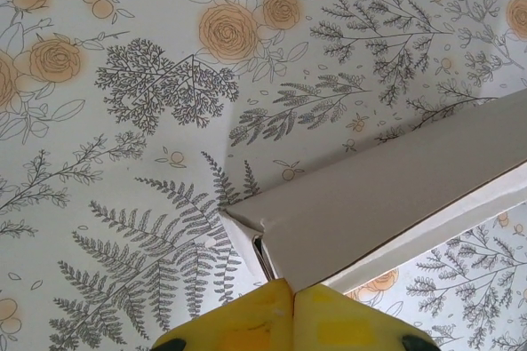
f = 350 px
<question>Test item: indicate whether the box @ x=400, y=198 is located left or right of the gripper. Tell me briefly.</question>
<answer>Confirmed: right.</answer>
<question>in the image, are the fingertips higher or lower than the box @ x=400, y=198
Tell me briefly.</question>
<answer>The fingertips are lower in the image.</answer>
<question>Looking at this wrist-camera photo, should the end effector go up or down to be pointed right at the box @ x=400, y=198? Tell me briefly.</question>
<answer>Up, in the image.</answer>
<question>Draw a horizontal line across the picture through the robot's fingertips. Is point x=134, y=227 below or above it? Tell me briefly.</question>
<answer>In the picture, point x=134, y=227 is above the robot's fingertips.</answer>
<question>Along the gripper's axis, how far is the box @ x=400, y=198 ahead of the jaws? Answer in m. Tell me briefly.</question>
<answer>0.035 meters or so.</answer>
